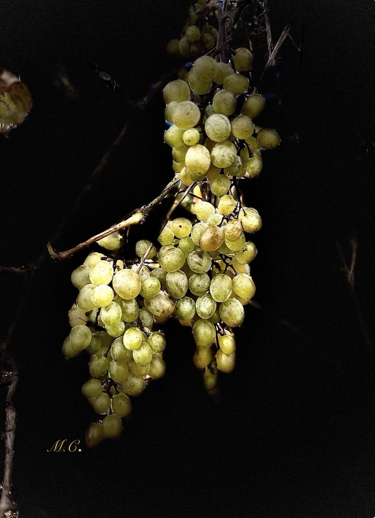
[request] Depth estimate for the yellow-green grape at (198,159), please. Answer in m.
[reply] The camera is 0.274 metres from the yellow-green grape at (198,159).
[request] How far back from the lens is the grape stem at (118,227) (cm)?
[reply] About 31.2 centimetres from the camera.
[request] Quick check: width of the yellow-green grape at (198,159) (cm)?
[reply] That'd be about 1.7 centimetres.
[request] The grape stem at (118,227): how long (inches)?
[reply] Approximately 3.7 inches.
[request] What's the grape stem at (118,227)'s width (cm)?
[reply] About 0.4 centimetres across.
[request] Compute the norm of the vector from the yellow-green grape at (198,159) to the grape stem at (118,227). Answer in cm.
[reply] 7.2 centimetres or so.
